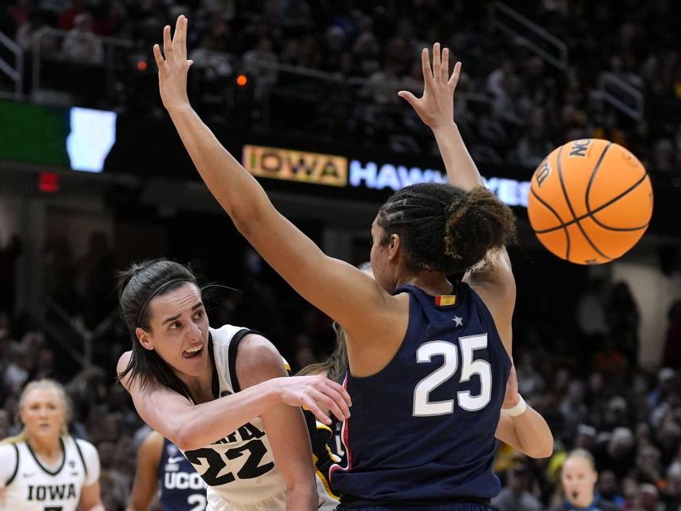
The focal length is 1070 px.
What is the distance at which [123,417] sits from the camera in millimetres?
9518

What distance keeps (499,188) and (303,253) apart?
32.0 feet

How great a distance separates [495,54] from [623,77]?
75.1 inches

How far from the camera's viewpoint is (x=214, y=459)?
3.17 metres

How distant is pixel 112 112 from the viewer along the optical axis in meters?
10.1

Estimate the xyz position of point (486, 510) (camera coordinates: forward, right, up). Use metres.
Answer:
(2.54, 0.35, -0.61)

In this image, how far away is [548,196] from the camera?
146 inches

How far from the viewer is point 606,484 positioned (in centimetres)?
970

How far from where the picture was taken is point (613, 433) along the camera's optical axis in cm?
1091

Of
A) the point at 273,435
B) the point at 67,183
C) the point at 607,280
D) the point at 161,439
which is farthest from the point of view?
the point at 607,280

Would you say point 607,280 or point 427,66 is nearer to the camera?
point 427,66

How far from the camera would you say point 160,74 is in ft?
8.36

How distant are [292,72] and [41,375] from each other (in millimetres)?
4328

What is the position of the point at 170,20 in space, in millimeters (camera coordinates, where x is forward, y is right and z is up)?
(11353, -1802, 2492)

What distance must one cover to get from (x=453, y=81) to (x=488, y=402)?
1014 mm

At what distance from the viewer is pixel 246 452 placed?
3.16m

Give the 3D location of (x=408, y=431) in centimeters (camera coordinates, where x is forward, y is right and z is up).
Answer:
(244, 15, -40)

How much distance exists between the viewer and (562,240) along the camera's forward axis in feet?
11.8

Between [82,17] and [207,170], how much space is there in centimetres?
898

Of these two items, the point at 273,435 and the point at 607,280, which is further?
the point at 607,280

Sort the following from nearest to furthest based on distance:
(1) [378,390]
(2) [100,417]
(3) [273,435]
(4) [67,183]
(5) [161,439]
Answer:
(1) [378,390]
(3) [273,435]
(5) [161,439]
(2) [100,417]
(4) [67,183]

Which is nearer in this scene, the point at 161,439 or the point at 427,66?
the point at 427,66

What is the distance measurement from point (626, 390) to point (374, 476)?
11.2 metres
